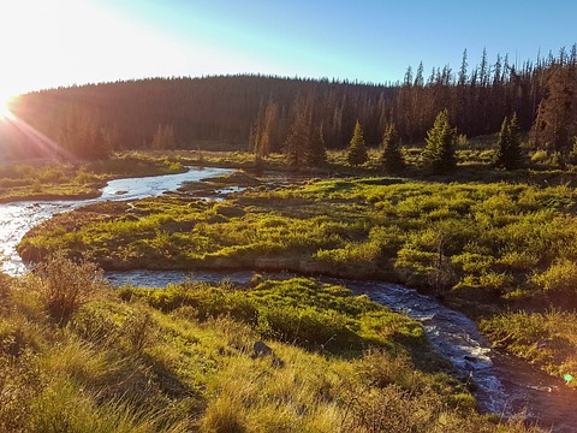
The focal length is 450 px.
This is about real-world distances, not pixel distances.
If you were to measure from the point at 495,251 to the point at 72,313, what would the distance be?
1819cm

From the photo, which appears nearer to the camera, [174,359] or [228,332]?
[174,359]

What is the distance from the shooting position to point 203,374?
7057 millimetres

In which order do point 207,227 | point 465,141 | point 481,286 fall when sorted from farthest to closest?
1. point 465,141
2. point 207,227
3. point 481,286

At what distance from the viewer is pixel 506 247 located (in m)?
20.6

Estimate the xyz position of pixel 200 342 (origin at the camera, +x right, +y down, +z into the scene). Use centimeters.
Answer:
(-183, 260, 931)

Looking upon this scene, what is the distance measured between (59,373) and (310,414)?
304 cm

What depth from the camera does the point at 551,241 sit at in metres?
19.8

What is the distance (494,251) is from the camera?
2067cm

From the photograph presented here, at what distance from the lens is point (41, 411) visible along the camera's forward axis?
354 cm

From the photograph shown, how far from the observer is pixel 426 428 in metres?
5.60

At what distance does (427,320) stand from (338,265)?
5887 millimetres

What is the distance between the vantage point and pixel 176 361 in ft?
23.7

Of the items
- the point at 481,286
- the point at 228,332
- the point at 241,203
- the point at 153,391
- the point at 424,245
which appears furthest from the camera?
the point at 241,203

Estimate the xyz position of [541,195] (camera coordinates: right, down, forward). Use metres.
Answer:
(15.49, -1.29, 28.46)

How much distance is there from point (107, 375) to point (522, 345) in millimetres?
12024

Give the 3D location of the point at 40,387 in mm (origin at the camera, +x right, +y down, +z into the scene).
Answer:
(-2062, 1422, 3681)

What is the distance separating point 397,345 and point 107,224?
799 inches

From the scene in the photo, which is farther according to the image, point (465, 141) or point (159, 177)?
point (465, 141)

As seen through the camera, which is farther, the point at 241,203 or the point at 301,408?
the point at 241,203

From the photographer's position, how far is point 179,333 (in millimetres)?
9640

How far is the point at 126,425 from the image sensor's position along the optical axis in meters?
3.97

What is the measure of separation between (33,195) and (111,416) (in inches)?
1680
